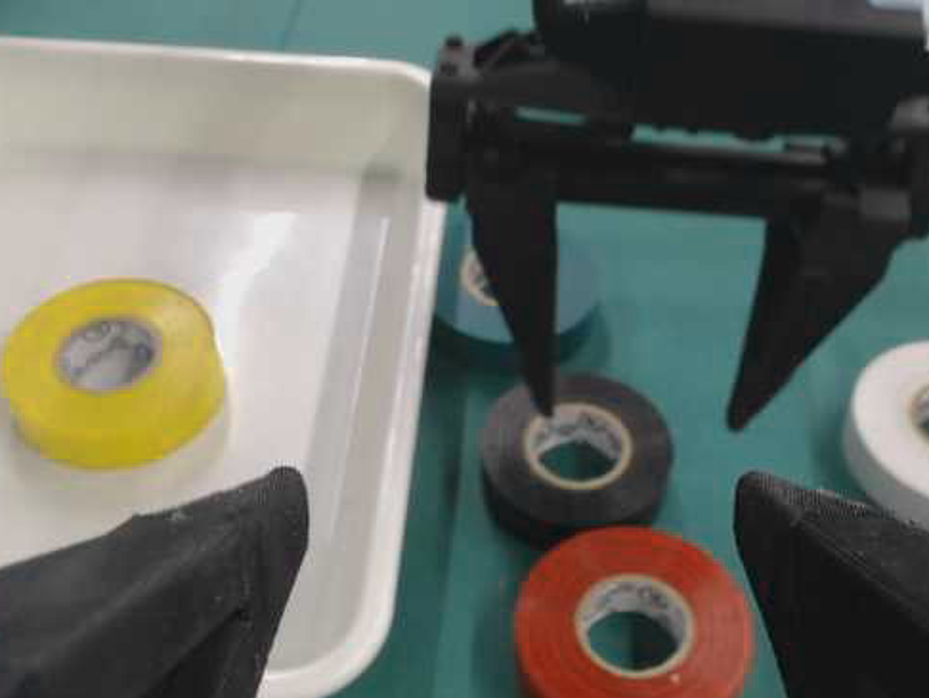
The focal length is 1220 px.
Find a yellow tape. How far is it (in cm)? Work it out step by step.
Position in the image: (111, 371)
Opposite edges: (9, 401), (214, 347)
Size in the image = √((214 − 9)² + (401 − 347)²) = 212 px
True size ≈ 7.1 cm
Depth = focal length × true size ÷ size in the image = 1220 × 7.1 ÷ 212 = 40.9 cm
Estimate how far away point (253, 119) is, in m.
0.514
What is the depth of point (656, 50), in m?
0.253
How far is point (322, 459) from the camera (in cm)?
42.9
